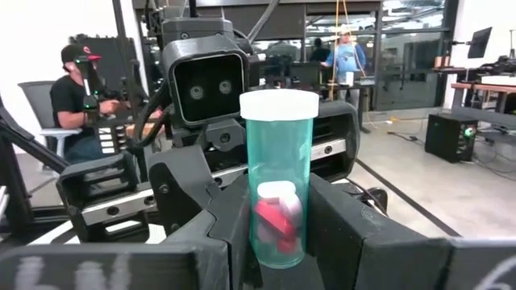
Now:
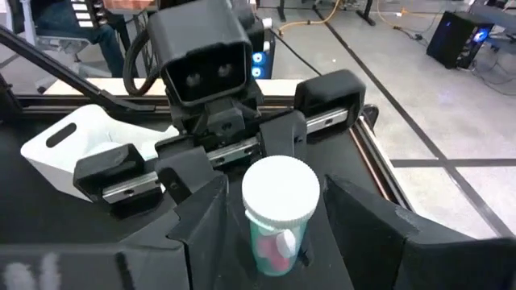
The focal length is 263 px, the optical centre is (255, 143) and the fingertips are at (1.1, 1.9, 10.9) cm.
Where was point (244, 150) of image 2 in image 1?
[243, 171]
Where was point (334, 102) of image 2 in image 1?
[332, 134]
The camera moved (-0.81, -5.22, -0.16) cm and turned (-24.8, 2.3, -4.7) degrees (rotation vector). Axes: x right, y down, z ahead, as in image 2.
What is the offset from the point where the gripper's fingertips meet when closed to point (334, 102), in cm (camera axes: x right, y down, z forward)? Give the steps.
Match in image 1: (332, 134)
Lens distortion: small
Without the rotation = (332, 134) rotated by (24.8, -2.3, 4.7) degrees = (334, 18)
Parallax in y = 18 - 102 = -84 px
Pixels from centre = 18 - 143 = -125 px
Depth = (focal length * move down - pixels from centre * move ahead) / parallax = (263 * (-5.22) - (-125) * (-0.16)) / (-84) = (-1372.86 - 20) / (-84) = -1392.86 / (-84) = 16.6 cm
Right of the camera = (x - centre x) * depth / focal length = (334 - 255) * 16.6 / 263 = 5.0 cm
Down from the camera = (y - centre y) * depth / focal length = (102 - 143) * 16.6 / 263 = -2.6 cm
Offset = (right, down, depth) - fingertips = (5.0, -2.6, 16.6) - (1.1, 1.9, 10.9) = (3.9, -4.5, 5.7) cm
Is that point where the fingertips would close? no
